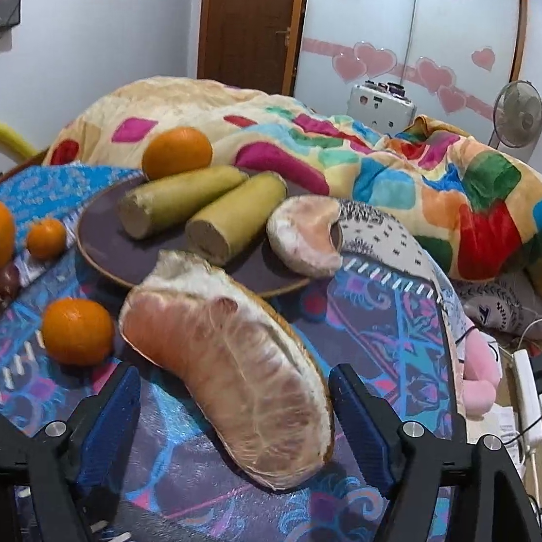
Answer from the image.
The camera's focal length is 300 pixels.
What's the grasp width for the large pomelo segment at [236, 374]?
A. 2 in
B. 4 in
A. 2 in
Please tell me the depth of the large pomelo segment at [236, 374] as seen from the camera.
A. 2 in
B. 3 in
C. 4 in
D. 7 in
C. 4 in
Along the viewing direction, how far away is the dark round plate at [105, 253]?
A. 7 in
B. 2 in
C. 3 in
A. 7 in
